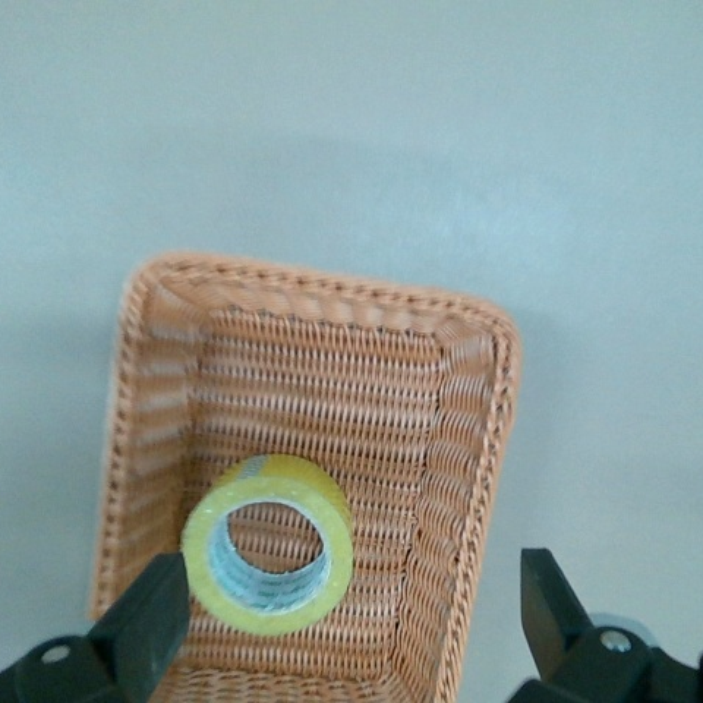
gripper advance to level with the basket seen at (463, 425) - 207 mm
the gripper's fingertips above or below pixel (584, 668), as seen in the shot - above
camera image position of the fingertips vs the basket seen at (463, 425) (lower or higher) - lower
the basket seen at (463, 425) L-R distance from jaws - 60 mm to the right
